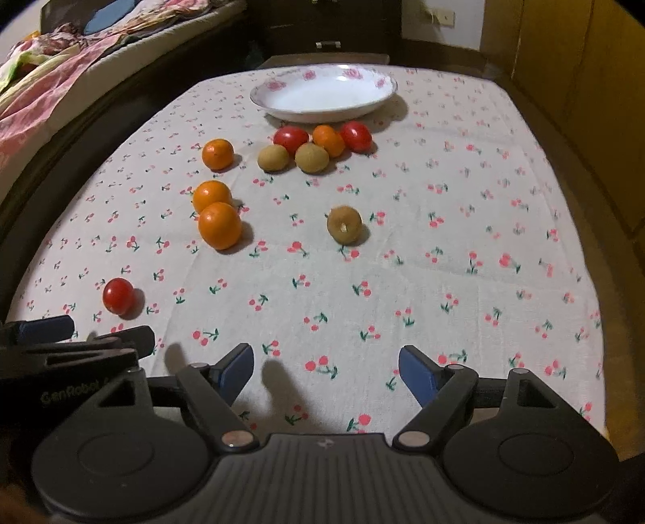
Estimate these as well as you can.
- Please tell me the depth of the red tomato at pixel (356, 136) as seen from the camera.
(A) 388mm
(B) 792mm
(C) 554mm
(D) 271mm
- (D)
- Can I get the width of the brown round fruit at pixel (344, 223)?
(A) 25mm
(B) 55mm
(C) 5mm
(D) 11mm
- (A)
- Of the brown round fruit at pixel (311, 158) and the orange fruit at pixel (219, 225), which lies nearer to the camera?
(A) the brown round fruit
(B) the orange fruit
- (B)
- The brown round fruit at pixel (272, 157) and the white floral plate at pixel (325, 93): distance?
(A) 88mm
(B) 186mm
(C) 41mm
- (B)
